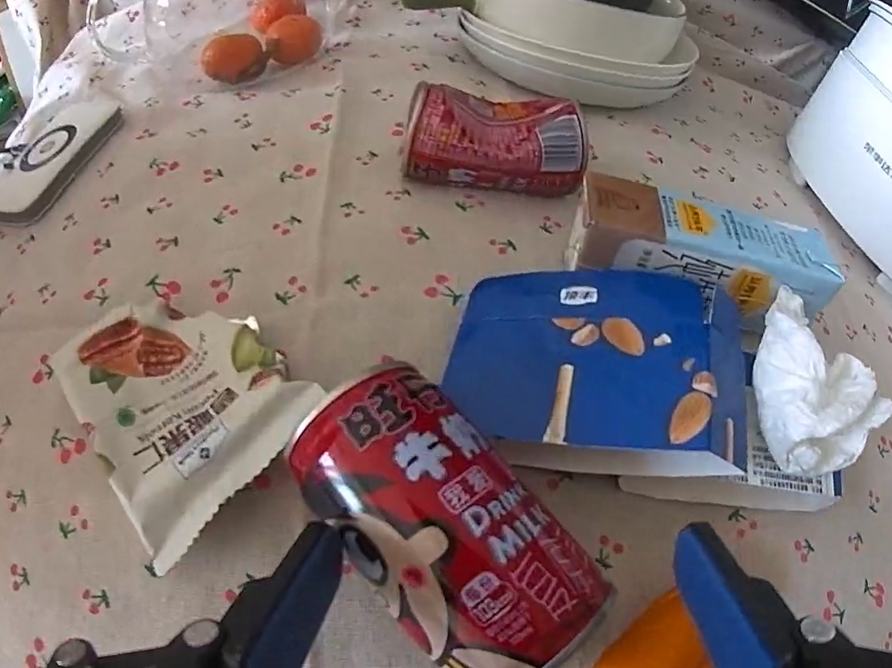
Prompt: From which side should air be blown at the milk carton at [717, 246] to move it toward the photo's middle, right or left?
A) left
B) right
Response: B

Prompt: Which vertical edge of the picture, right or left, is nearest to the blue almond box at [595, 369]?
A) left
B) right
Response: B

